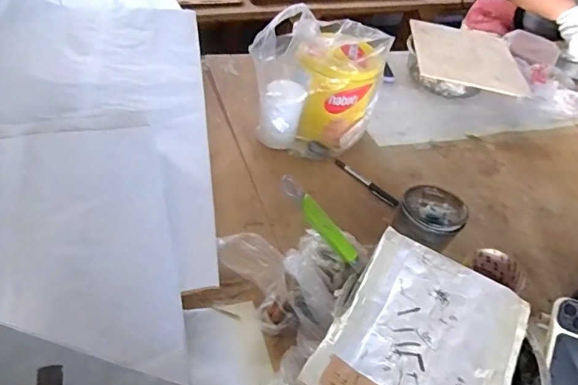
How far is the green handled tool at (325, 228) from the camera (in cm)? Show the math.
Edges: (281, 178), (360, 266)
Physical size across the line of sight ≈ 15.2 cm
Size in the image = √((360 − 281)² + (266 − 178)²) = 118 px
Focal length ≈ 460 px
Depth = focal length × physical size ÷ size in the image = 460 × 15.2 ÷ 118 = 59.3 cm
